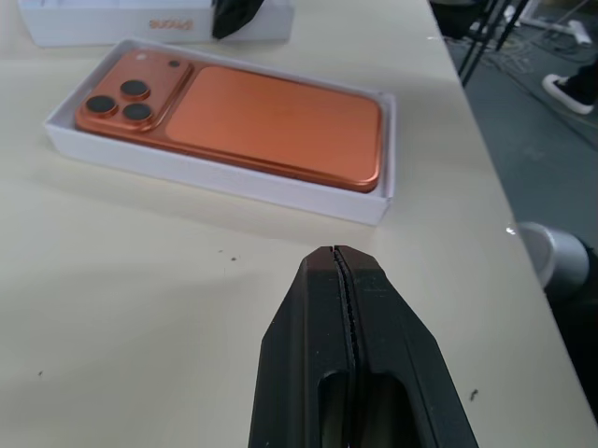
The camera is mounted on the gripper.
### What does the white box at (362,207) measure lengthwise, in millimetres?
174 millimeters

